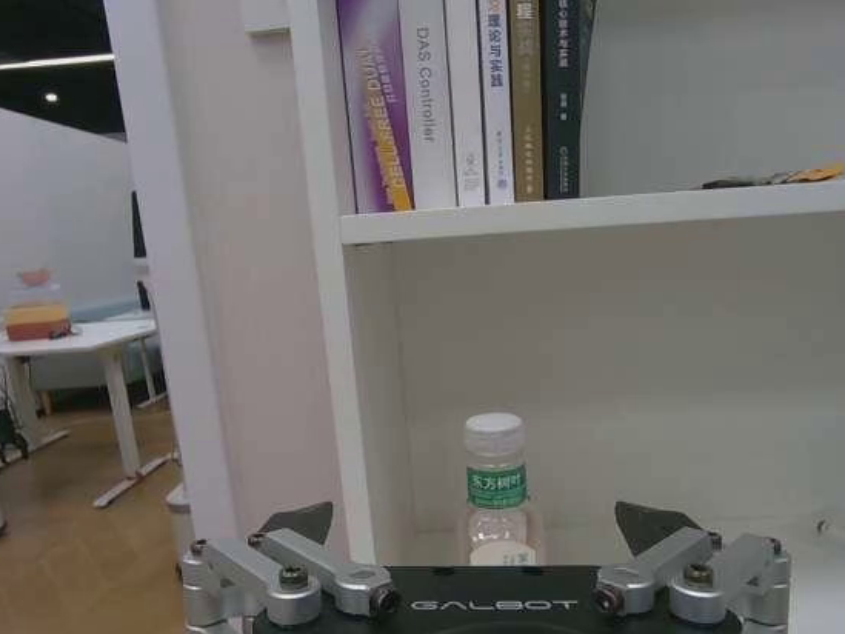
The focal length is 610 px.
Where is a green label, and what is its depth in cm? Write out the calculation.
Position in the image: (494, 488)
Edge pixels: (468, 489), (526, 486)
Span in the image = √((526 - 468)² + (489 - 486)²) = 58 px
Actual span ≈ 4.0 cm
Distance = focal length × actual span / span in the image = 610 × 4.0 / 58 = 42.1 cm
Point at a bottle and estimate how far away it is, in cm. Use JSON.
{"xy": [500, 523], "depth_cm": 41.1}
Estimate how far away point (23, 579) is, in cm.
215.5
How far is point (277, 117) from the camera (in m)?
0.608
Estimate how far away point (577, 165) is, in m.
0.423
